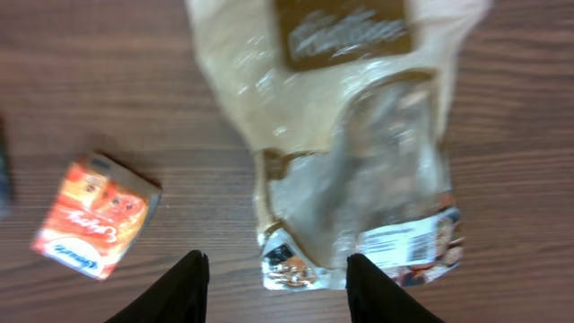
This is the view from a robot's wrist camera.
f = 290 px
Sliding the white barcode label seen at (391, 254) over to the packet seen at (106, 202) would move it in the image in this vertical direction: up.
In the image, the packet is, relative to the white barcode label, on the left.
